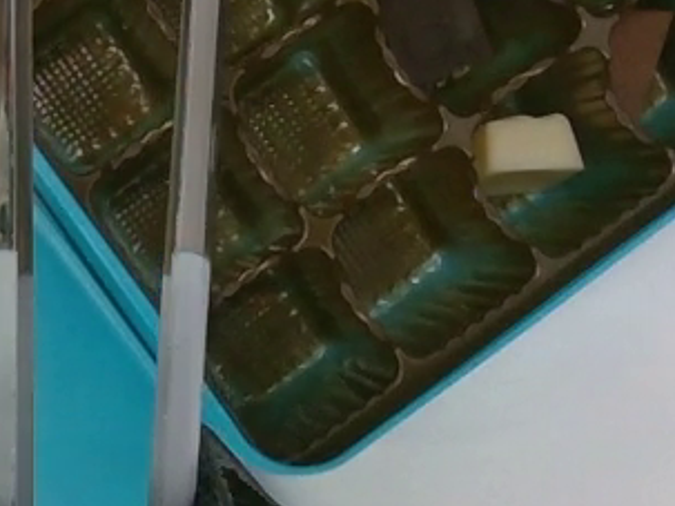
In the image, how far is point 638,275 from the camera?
0.327 m

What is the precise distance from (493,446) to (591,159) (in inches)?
3.59

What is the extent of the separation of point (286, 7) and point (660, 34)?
0.100 metres

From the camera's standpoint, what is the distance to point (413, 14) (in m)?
0.269

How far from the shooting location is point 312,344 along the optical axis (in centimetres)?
28.0

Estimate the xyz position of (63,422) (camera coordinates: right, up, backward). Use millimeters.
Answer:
(-79, -49, -268)

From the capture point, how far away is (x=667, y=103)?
0.295 meters

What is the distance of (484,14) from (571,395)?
122mm

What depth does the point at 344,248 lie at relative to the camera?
11.40 inches

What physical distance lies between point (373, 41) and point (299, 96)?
0.094 ft

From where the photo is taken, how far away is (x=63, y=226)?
10.44 inches

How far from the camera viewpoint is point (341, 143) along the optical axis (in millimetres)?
288

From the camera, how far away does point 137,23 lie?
0.270 m

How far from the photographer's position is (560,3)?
26.5 centimetres

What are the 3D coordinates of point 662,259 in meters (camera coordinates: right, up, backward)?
(0.096, -0.003, -0.329)

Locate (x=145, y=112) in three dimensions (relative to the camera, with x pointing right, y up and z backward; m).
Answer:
(-0.054, 0.040, -0.273)

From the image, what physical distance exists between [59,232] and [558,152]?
13.7 centimetres

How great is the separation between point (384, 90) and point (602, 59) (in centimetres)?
5.3
